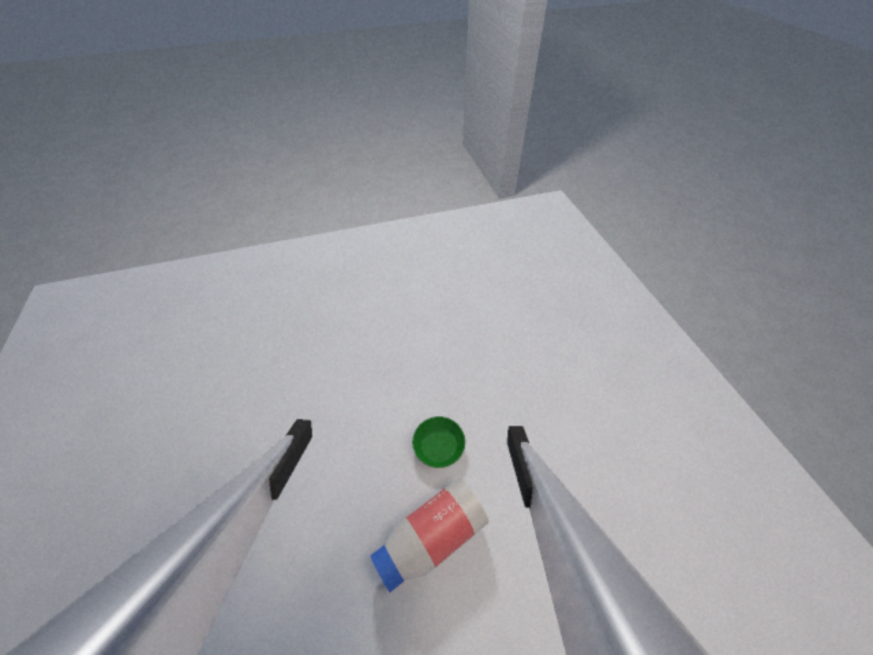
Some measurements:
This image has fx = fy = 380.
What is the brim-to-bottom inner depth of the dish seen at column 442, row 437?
0.9cm.
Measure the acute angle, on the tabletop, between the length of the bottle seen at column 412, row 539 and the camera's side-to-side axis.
35°.
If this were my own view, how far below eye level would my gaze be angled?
52°.
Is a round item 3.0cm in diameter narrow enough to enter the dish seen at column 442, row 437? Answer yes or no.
Yes.
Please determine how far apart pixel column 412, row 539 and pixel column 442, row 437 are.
10.8cm.
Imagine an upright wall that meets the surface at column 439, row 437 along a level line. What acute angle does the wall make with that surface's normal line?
0°.
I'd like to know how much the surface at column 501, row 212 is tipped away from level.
0°.
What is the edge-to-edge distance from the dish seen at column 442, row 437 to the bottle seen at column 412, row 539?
1.8cm.
